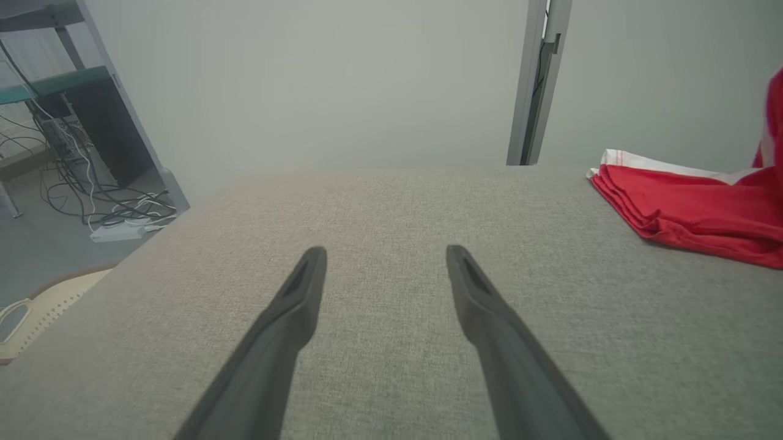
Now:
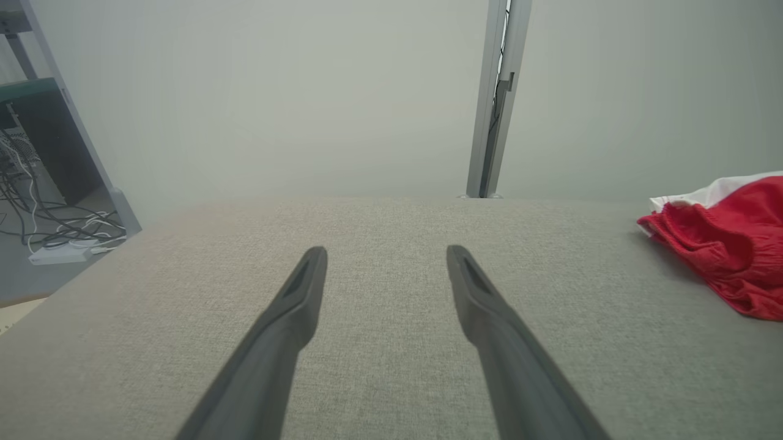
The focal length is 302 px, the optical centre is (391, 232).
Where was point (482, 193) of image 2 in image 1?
[524, 159]
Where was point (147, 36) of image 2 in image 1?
[191, 17]
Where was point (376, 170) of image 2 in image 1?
[413, 143]
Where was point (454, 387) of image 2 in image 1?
hidden
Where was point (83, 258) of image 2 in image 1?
[138, 235]
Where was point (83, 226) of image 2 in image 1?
[136, 206]
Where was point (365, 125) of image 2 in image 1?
[402, 97]
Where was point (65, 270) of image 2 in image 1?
[124, 246]
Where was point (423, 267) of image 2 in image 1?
[474, 228]
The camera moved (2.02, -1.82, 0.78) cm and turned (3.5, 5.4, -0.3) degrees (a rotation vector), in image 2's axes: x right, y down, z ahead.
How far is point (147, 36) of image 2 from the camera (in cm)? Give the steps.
Match in image 1: (191, 17)
Lens distortion: too large to triangulate
Estimated depth ~ 56.9 cm
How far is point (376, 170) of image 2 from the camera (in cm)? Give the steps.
Match in image 1: (413, 143)
Lens distortion: small
Corrected for the turn = (413, 143) rotated by (-3.5, -5.4, 0.3) degrees = (385, 163)
Disparity in x = 385 - 376 = 9 px, too small to triangulate
Estimated depth ~ 68.5 cm
